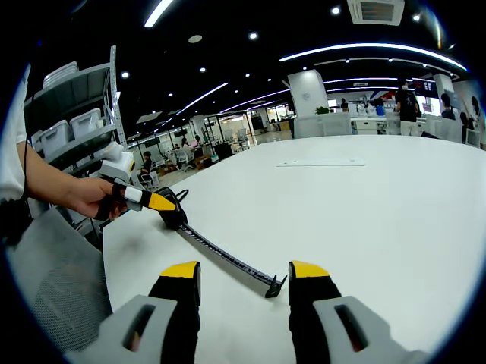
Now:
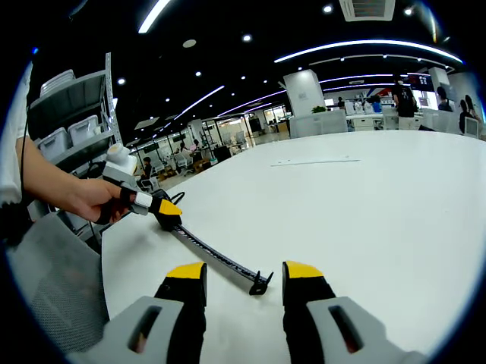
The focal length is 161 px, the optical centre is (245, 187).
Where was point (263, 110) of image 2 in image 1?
[266, 108]
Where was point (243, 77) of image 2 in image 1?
[247, 75]
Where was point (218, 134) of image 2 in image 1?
[219, 131]
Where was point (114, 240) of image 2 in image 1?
[115, 236]
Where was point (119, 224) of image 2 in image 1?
[120, 221]
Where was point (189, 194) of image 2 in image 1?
[193, 192]
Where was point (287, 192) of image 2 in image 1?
[294, 194]
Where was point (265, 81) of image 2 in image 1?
[269, 79]
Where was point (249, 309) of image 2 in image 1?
[262, 311]
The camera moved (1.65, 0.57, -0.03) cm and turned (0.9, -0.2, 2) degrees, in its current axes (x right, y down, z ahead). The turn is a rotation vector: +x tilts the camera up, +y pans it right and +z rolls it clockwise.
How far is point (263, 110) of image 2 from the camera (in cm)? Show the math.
In image 1: (266, 108)
Lens distortion: too large to triangulate
Estimated depth ≈ 516.3 cm
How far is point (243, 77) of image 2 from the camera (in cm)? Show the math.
In image 1: (247, 75)
Lens distortion: too large to triangulate
Estimated depth ≈ 409.2 cm
